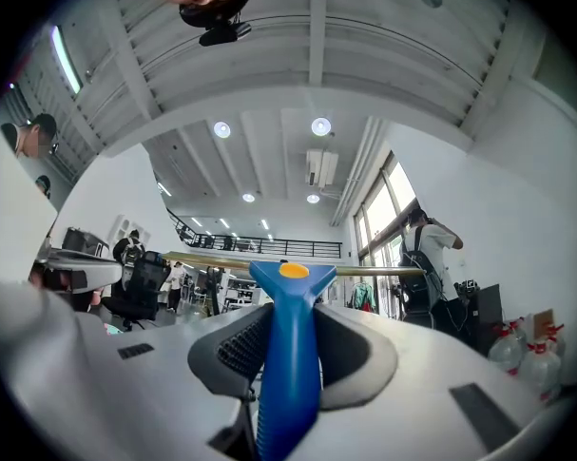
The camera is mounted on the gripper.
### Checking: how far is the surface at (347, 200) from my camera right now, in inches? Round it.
Maybe 244 inches.

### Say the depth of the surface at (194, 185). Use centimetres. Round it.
About 802 centimetres from the camera.

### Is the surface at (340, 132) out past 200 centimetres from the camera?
yes

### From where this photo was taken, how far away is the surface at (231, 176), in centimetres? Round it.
751 centimetres or so.

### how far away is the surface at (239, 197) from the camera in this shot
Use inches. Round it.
Close to 355 inches.

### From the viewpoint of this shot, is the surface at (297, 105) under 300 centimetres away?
yes

